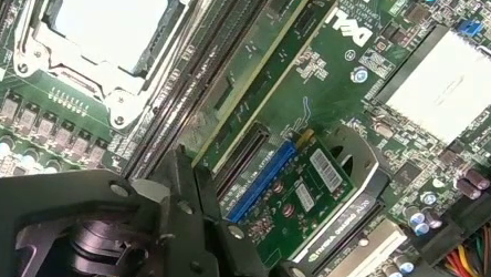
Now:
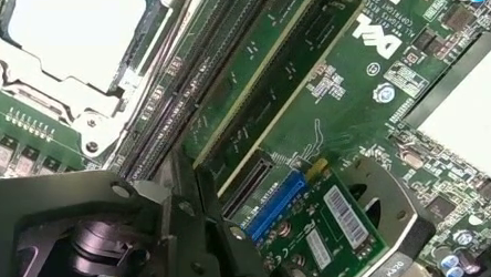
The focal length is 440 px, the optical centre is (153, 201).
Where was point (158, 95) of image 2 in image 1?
[175, 77]
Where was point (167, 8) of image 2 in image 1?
[184, 5]
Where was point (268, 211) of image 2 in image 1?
[265, 174]
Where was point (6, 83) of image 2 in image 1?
[50, 66]
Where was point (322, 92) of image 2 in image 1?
[309, 74]
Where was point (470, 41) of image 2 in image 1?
[427, 32]
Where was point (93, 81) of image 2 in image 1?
[122, 64]
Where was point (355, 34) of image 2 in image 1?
[335, 27]
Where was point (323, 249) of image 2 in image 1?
[308, 197]
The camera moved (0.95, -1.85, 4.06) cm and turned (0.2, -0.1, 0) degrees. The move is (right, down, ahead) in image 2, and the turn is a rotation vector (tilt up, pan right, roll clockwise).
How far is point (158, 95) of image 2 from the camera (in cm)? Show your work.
Same point in image 1: (175, 77)
Lens distortion: small
Without the rotation = (175, 77) rotated by (-0.2, 0.1, 0) degrees = (176, 79)
Shift in x = 176 − 158 = 18 px
Pixels from centre = 176 − 153 = 23 px
Depth = (focal length × move right − pixels from centre × move ahead) / shift = (440 × 0.95 − 23 × 4.06) / 18 = (418 − 93.38) / 18 = 324.62 / 18 = 18.0 cm
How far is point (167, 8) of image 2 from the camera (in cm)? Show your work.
Same point in image 1: (184, 5)
Lens distortion: small
Without the rotation = (184, 5) rotated by (-0.2, 0.1, 0) degrees = (185, 7)
Shift in x = 185 − 167 = 18 px
Pixels from centre = 185 − 153 = 32 px
Depth = (focal length × move right − pixels from centre × move ahead) / shift = (440 × 0.95 − 32 × 4.06) / 18 = (418 − 129.92) / 18 = 288.08 / 18 = 16.0 cm
